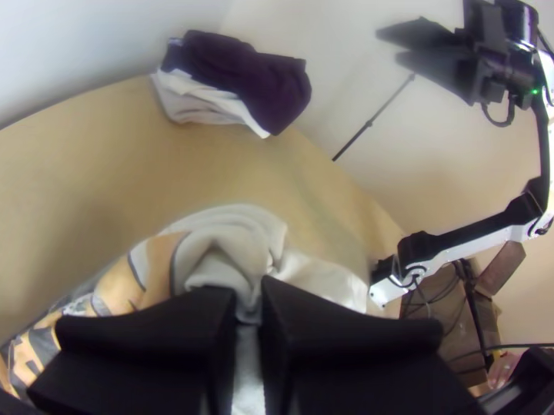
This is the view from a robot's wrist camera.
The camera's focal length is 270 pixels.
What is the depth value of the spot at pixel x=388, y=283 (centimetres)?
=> 46.0 cm.
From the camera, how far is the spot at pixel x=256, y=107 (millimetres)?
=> 495 mm.
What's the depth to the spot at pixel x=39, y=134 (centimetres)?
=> 27.3 cm.
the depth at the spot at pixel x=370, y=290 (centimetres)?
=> 47.9 cm.
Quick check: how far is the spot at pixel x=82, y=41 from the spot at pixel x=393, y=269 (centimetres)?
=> 84.4 cm.
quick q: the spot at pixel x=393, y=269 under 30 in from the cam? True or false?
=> True.
